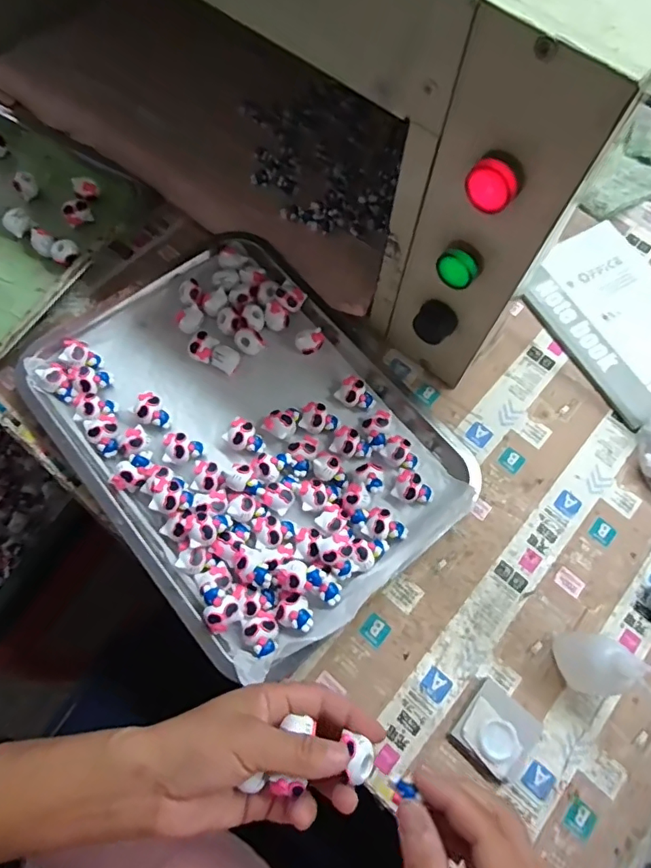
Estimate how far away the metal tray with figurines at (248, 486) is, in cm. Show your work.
Endpoints: (48, 334), (331, 638)
Real size ≈ 36.0 cm
Size in the image = √((331 - 48)² + (638 - 334)²) = 415 px
Focal length ≈ 510 px
Depth = focal length · real size / size in the image = 510 · 36.0 / 415 = 44.2 cm
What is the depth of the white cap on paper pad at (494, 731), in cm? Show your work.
Endpoints: (466, 706), (526, 762)
Real size ≈ 6.0 cm
Size in the image = √((526 - 466)² + (762 - 706)²) = 82 px
Depth = focal length · real size / size in the image = 510 · 6.0 / 82 = 37.3 cm
